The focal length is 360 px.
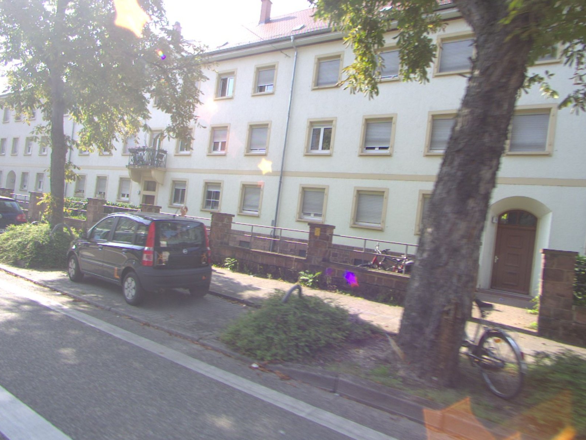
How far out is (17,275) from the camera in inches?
297

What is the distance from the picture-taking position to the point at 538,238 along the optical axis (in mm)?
12493

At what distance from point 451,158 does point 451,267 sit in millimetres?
1158

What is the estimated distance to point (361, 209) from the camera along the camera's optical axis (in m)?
15.6

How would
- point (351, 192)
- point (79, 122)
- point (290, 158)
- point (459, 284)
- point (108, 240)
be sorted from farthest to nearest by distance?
point (290, 158)
point (351, 192)
point (79, 122)
point (108, 240)
point (459, 284)

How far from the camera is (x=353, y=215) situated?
15.6 metres

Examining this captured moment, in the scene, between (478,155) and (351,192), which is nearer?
(478,155)

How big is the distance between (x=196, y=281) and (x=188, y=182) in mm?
15371

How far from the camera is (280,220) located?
1745 centimetres

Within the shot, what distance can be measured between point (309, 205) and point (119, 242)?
11.1 m

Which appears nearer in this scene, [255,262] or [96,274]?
[96,274]

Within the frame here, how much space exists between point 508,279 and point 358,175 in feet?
22.4

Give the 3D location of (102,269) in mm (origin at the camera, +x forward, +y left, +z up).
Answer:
(6613, 3504, -877)

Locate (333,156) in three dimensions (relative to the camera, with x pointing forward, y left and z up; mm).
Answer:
(16288, -1812, 2724)

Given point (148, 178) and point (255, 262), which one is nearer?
point (255, 262)

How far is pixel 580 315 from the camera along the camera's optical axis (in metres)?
6.63

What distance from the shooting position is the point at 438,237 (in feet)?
13.1

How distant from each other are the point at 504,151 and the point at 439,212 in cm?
91

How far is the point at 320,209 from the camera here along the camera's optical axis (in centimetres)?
1658

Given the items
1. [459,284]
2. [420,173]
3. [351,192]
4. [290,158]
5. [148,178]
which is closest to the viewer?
[459,284]

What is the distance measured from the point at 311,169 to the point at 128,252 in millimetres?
11663

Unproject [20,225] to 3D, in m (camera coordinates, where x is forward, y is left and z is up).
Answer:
(9.54, 7.19, -0.14)

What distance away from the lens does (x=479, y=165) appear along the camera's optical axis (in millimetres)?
3854
